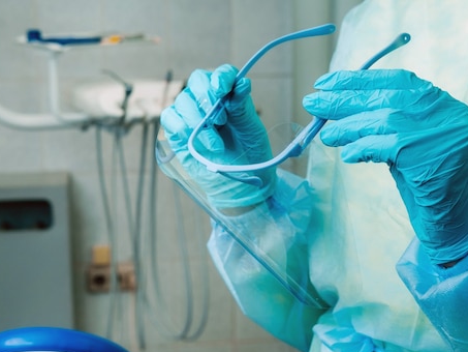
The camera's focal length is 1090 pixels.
distance camera to the spot at column 427, row 54	1.061 m.
depth at the clear plastic face shield	1.026 m.
estimated depth of the blue latex glove at column 411, row 151	0.919 m.
